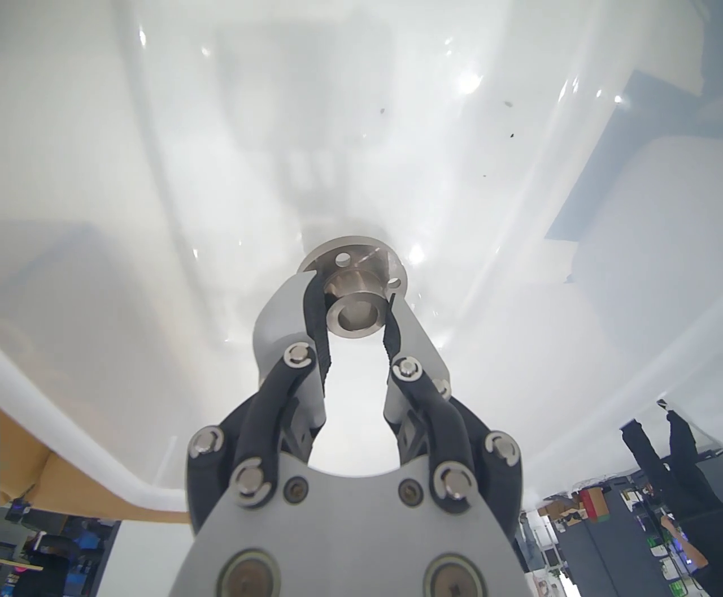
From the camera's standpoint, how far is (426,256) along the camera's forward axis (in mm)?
155

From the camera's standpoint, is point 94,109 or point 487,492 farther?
point 94,109

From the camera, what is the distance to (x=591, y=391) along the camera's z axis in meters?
0.30

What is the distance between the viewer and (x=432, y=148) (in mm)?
119

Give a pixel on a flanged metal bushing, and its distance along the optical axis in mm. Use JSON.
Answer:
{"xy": [361, 255], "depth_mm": 130}

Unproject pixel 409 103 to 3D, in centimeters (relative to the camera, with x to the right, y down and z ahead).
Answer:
(2.3, -8.1, 10.8)

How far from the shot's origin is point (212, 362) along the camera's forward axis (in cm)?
20.4

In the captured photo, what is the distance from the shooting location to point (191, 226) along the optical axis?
0.445 ft

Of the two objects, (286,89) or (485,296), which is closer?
(286,89)

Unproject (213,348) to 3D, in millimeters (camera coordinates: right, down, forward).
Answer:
(-100, 34, 193)

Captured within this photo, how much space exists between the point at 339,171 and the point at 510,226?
98 millimetres

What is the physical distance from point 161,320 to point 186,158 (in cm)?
11.0

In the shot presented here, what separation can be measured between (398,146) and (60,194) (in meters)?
0.16

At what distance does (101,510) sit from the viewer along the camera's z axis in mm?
261

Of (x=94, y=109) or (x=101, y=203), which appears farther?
(x=101, y=203)

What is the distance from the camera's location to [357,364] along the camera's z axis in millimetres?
214

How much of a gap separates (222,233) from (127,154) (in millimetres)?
51

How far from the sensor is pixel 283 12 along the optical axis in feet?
0.29
